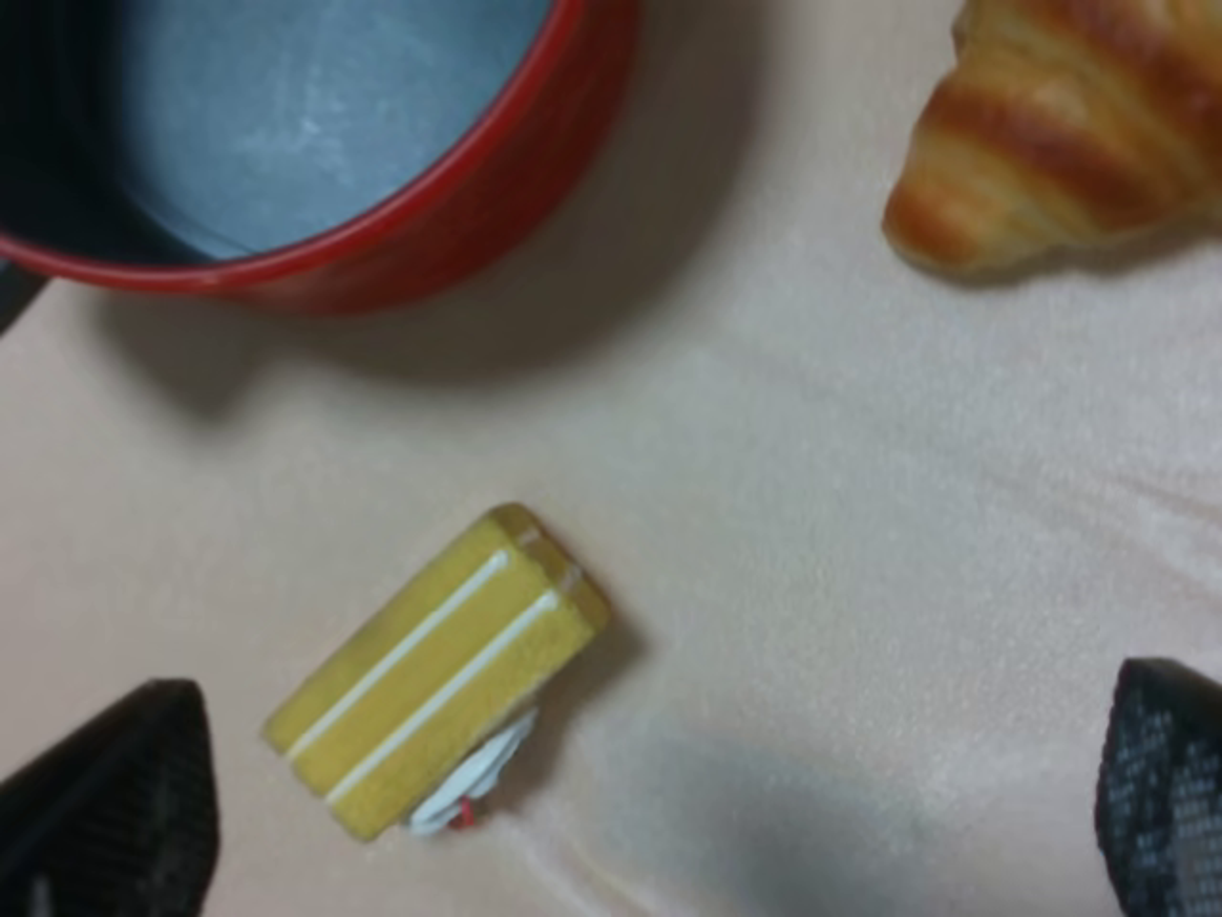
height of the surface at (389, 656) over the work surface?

It's 2.7 centimetres up.

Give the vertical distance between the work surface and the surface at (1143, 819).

Its height is 13.1 centimetres.

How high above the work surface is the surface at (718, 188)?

It's 0.0 centimetres up.

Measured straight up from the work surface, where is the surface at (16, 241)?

Its height is 7.0 centimetres.

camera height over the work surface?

It's 24.1 centimetres up.

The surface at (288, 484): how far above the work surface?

It's 0.0 centimetres up.

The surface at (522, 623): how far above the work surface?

It's 2.6 centimetres up.

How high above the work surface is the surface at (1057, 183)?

Its height is 2.7 centimetres.

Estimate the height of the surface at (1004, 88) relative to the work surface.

It's 2.7 centimetres up.

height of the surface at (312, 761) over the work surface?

It's 2.8 centimetres up.

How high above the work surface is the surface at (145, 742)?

It's 15.0 centimetres up.

